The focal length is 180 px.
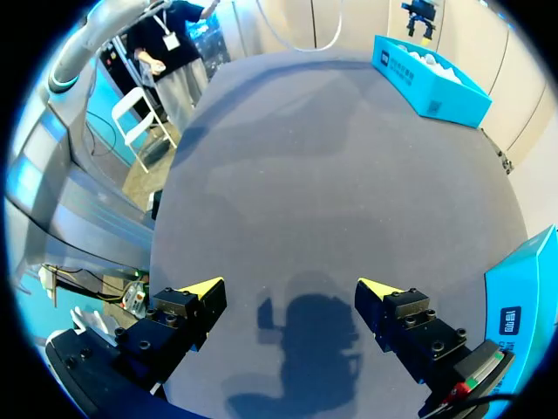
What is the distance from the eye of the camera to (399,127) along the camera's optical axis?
1.096 feet

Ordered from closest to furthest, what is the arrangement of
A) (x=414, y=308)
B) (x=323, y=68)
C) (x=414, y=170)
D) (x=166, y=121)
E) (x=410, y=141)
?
1. (x=414, y=308)
2. (x=414, y=170)
3. (x=410, y=141)
4. (x=323, y=68)
5. (x=166, y=121)

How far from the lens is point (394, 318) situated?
6.1cm

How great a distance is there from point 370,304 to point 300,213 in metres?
0.200

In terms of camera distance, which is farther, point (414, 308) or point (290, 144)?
point (290, 144)

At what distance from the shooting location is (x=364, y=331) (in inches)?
7.93

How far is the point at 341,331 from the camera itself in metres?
0.206

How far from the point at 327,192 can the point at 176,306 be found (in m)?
0.262

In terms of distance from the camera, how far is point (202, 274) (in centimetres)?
25.8

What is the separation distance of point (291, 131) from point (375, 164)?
0.590 feet

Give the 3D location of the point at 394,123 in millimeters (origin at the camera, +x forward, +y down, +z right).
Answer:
(340, -212, 239)

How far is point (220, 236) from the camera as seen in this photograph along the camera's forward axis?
0.918ft

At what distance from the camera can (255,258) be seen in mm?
260

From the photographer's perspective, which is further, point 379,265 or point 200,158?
point 200,158

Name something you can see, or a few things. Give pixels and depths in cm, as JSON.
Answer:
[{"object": "dark table", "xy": [331, 156], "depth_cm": 31.6}]

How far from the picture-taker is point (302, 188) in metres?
0.296

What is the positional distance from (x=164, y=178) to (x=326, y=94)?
162.8 centimetres

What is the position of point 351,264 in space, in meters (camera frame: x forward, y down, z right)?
(0.241, 0.070, 0.084)
